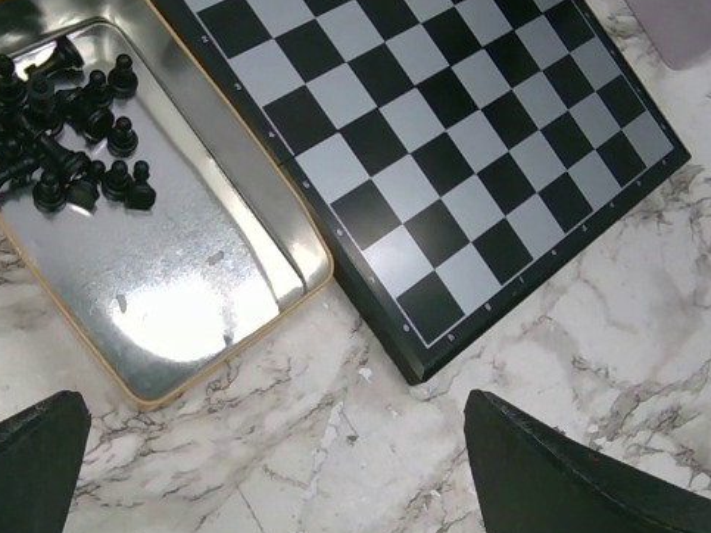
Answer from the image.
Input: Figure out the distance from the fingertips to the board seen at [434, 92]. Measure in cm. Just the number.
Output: 30.2
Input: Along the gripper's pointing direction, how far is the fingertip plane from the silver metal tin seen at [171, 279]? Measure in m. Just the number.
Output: 0.149
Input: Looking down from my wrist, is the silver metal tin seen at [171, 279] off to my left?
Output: yes
